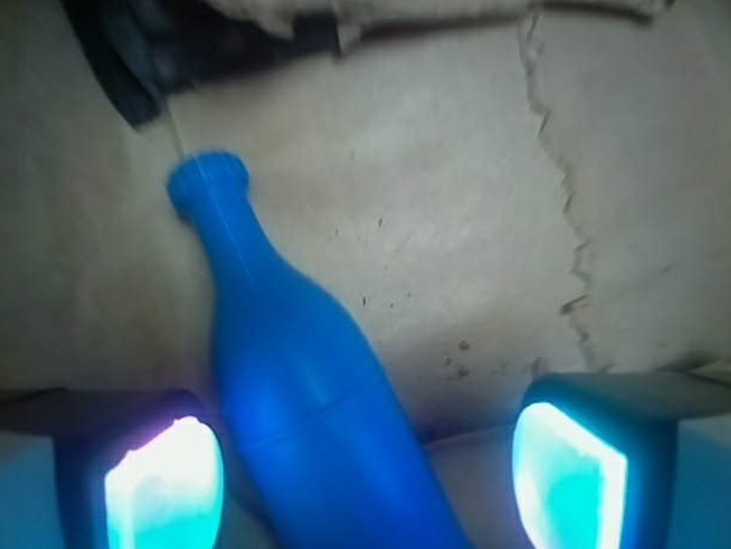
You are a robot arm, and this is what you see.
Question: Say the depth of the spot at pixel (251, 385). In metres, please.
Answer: 0.073 metres

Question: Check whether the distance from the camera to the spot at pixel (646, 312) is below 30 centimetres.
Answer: Yes

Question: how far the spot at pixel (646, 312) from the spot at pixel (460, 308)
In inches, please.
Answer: 2.3 inches

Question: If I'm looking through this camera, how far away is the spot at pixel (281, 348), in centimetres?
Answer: 7.3 centimetres

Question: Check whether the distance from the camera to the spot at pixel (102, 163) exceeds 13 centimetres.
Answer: No

